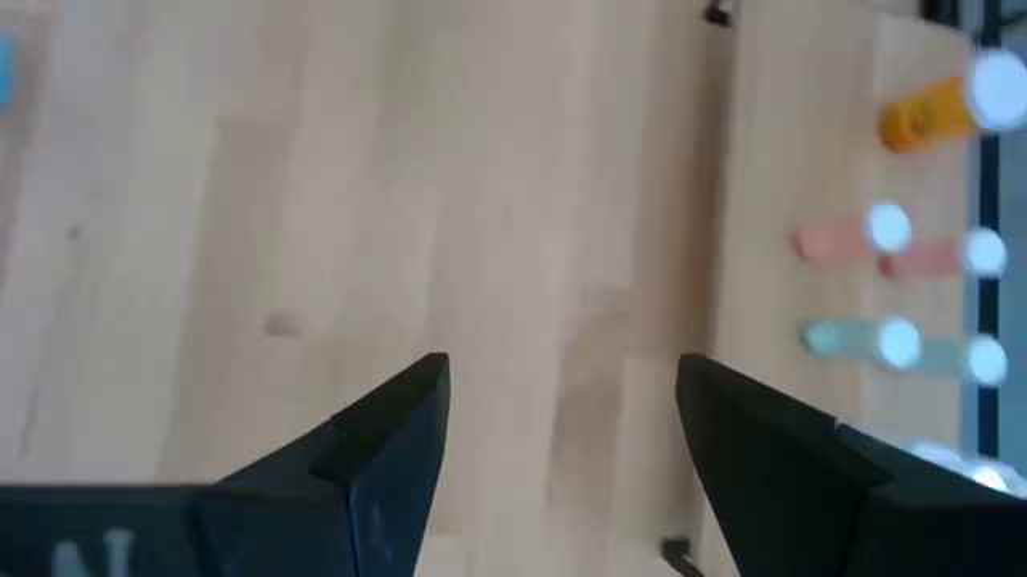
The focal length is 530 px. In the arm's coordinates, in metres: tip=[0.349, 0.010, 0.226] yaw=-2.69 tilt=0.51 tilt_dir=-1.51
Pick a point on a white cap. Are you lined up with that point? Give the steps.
White cap: at (997, 79)
Going straight down, the gripper lands at: (451, 356)
Error right in the picture ≈ 0.311 m
Error up in the picture ≈ 0.165 m
Picture right, in the arm's axes = (cos(yaw), sin(yaw)) = (cos(-2.69), sin(-2.69)) = (-0.900, -0.436)
Picture up, in the arm's axes = (-sin(yaw), cos(yaw)) = (0.436, -0.900)
Move = error right * picture right + error up * picture up = 0.311 * (-0.900, -0.436) + 0.165 * (0.436, -0.900) = (-0.208, -0.284) m
Goal = tip + move = (0.349, 0.010) + (-0.208, -0.284) = (0.141, -0.274) m
Length of the move = sqrt((-0.208)^2 + (-0.284)^2) = 0.352 m
Lined up (within 0.02 m)? 0.352 >= 0.02, so no
